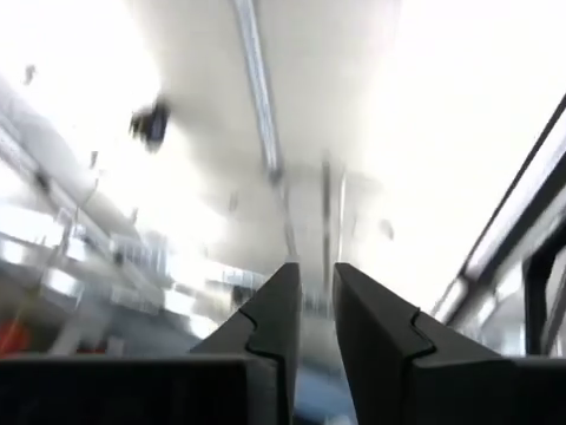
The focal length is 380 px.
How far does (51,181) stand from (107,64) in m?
1.12

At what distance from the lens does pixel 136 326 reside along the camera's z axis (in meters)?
4.38

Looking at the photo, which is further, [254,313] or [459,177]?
[459,177]

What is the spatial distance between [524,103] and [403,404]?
1.96m

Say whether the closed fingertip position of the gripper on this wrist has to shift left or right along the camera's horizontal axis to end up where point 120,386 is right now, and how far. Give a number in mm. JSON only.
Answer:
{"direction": "left", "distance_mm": 26}

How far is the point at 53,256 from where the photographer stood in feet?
12.67

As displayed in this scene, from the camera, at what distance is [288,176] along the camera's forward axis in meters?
2.49

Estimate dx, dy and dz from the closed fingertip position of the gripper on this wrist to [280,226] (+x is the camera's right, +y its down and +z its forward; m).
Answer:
(-0.034, 0.086, 2.859)

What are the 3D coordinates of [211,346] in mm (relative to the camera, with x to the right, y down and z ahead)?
(-11, 21, 61)

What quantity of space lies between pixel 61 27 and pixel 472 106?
217.7 centimetres

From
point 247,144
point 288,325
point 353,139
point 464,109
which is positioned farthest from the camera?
point 247,144

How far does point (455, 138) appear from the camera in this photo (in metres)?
1.90

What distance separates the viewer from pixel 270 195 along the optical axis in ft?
8.94

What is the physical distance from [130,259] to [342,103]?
2817mm

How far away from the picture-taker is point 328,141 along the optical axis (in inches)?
84.46

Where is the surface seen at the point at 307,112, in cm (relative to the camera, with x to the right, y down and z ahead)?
(12.8, -52.6, 202.3)

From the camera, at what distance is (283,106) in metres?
2.04

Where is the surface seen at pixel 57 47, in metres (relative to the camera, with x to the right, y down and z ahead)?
(-1.309, -0.954, 2.213)

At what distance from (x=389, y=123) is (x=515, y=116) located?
56.0 centimetres

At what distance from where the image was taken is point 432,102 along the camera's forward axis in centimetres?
176.6

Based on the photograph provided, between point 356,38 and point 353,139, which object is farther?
point 353,139

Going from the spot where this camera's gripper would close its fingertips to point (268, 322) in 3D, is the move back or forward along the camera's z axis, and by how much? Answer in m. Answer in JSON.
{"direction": "back", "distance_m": 0.040}

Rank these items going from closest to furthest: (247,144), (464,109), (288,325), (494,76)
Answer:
1. (288,325)
2. (494,76)
3. (464,109)
4. (247,144)

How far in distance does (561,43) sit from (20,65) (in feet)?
9.36

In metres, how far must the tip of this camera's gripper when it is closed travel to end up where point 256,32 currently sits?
1.82

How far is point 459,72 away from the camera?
161.2 cm
